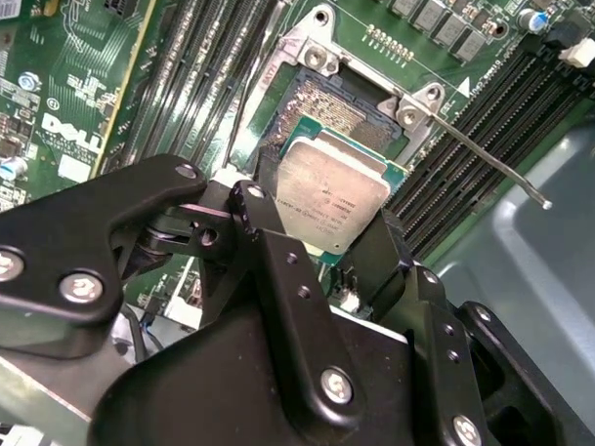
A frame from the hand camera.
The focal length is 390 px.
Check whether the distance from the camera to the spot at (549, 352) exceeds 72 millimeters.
yep
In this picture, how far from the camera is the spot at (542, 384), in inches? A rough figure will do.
4 inches
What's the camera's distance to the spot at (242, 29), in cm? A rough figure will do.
15 centimeters
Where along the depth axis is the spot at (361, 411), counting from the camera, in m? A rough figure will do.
0.06 meters
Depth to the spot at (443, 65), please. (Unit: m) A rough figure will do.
0.15 meters
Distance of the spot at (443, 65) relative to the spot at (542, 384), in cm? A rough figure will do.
12 centimeters
